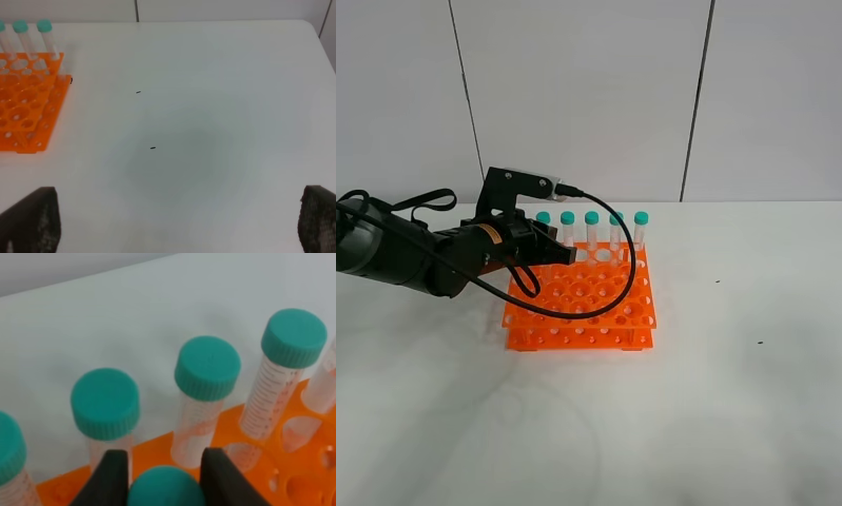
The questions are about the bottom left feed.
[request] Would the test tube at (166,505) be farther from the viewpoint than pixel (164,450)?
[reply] no
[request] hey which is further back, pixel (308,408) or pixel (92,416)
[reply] pixel (308,408)
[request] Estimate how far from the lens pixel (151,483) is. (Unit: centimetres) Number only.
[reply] 10.9
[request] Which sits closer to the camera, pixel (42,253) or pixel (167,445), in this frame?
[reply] pixel (167,445)
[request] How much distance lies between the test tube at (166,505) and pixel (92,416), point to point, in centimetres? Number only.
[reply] 3.2
